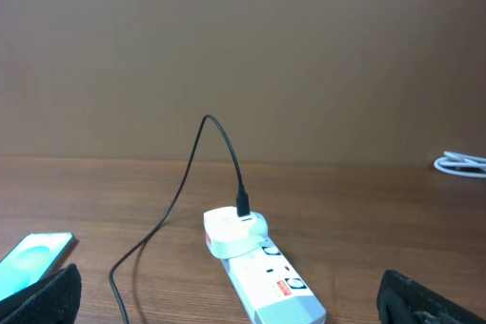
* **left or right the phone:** Left.
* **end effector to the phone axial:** 220mm.
